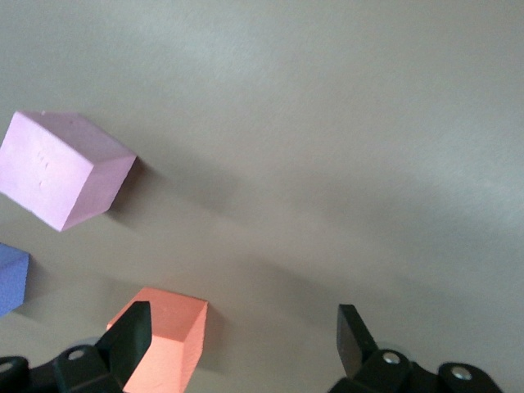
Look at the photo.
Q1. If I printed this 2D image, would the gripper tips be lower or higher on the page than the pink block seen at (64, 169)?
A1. lower

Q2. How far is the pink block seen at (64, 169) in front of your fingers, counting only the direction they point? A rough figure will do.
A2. roughly 6 cm

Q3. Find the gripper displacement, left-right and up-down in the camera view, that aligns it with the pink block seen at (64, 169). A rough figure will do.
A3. 13 cm left; 8 cm up

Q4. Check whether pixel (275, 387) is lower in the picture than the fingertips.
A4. yes

